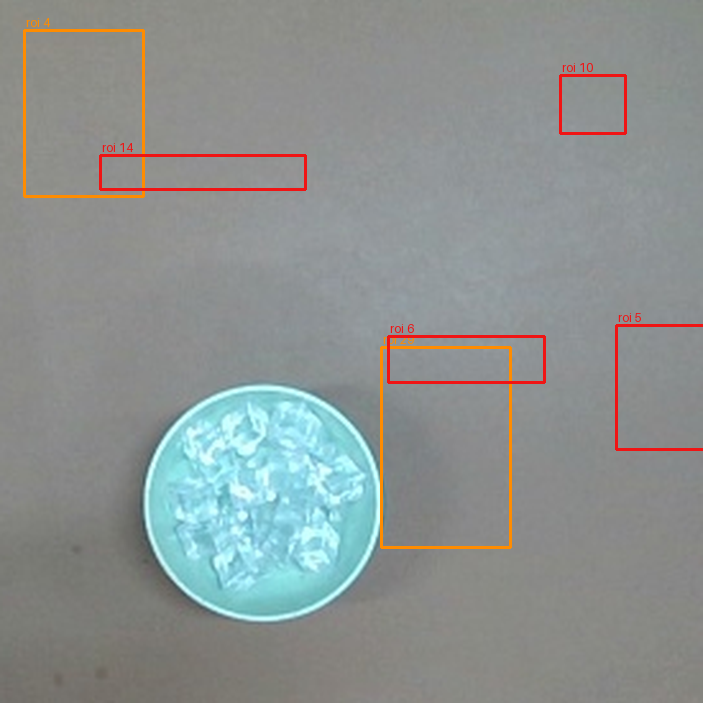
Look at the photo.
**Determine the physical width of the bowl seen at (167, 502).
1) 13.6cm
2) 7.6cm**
1

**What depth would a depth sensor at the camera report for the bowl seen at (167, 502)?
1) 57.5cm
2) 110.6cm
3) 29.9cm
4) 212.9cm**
1

